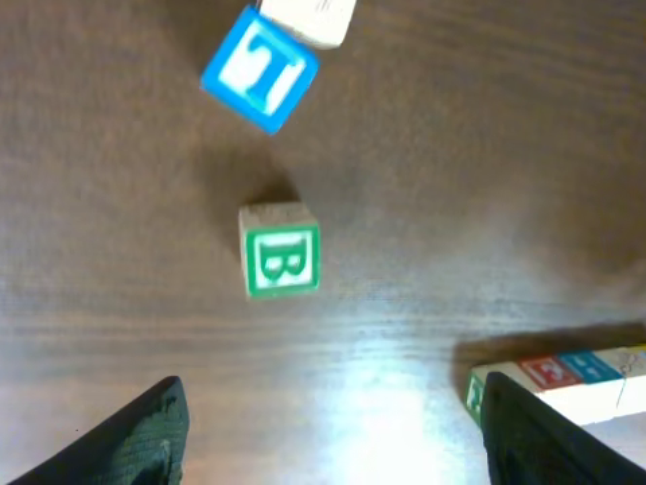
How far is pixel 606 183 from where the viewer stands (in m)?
0.242

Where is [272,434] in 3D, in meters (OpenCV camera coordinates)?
(-0.028, 0.108, 0.245)

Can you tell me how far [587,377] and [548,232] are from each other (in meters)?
0.098

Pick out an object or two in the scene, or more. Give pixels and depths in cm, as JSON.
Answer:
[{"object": "blue-faced block", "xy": [259, 73], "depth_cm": 15.0}]

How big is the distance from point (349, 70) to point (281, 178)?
0.055 meters

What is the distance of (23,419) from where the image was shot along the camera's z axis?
207 mm

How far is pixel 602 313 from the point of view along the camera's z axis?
27.6cm

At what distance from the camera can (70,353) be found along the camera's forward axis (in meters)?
0.201

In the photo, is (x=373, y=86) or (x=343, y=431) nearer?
(x=373, y=86)

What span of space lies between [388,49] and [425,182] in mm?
64

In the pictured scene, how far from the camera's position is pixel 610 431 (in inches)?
12.74

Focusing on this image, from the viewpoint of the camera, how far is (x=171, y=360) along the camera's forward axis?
21.5cm

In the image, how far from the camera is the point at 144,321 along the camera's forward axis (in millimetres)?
204

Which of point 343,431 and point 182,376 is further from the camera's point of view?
point 343,431

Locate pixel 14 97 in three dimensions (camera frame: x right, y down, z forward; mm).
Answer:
(-113, -53, 163)

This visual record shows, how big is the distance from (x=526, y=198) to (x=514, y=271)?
4.3 centimetres

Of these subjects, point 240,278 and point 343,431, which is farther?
point 343,431

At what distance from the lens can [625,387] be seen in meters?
0.265
